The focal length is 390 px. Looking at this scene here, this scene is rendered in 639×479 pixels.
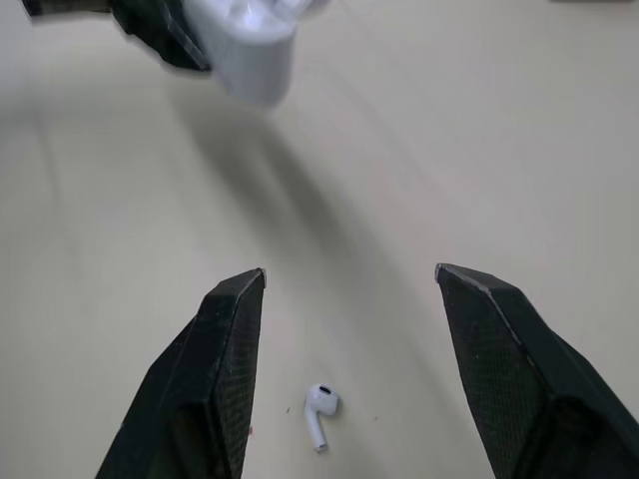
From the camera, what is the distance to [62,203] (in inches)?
10.39

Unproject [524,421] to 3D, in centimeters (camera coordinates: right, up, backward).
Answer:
(3.4, -3.0, -6.4)

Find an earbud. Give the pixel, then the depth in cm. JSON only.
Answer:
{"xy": [319, 404], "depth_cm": 18.6}

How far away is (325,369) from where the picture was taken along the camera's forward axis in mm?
198

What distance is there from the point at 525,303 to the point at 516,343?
0.012m

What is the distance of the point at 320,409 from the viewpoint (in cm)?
18.5

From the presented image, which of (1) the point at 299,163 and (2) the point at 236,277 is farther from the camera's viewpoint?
(1) the point at 299,163

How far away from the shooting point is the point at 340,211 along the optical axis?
0.262m

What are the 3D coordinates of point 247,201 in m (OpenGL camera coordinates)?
(-0.051, 0.027, -0.266)

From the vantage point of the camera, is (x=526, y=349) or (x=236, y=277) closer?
(x=526, y=349)

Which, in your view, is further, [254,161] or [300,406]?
[254,161]

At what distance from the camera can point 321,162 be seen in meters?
0.283

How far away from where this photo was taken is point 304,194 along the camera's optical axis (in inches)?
10.59

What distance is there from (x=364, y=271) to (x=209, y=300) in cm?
16.8

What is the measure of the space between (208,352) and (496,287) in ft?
0.186

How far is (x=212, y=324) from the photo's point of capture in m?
0.071

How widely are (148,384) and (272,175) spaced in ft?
0.739

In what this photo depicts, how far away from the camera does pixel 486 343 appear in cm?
7.6
